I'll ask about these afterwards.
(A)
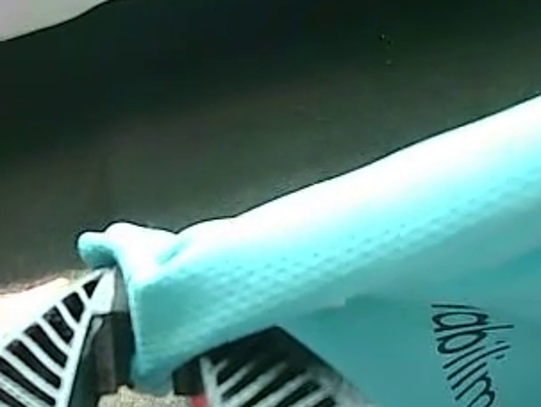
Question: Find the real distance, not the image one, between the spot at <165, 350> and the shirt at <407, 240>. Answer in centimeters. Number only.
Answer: 3.8

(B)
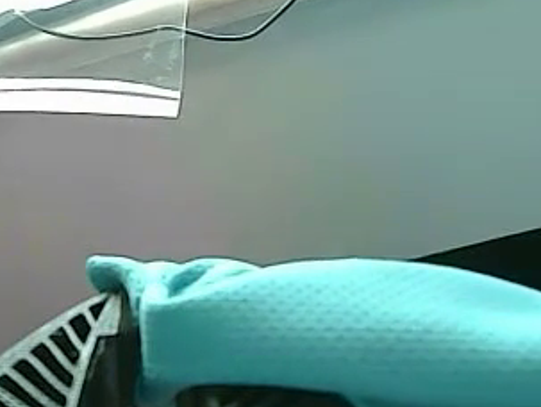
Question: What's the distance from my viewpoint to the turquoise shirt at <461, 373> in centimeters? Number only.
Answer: 10.2

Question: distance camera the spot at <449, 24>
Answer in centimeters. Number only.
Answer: 50.5

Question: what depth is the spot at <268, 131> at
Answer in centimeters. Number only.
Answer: 54.2

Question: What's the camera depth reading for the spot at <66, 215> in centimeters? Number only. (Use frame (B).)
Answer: 58.5

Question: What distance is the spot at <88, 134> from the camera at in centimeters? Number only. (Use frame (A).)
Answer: 57.0

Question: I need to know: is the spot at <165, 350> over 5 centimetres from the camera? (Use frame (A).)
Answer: Yes

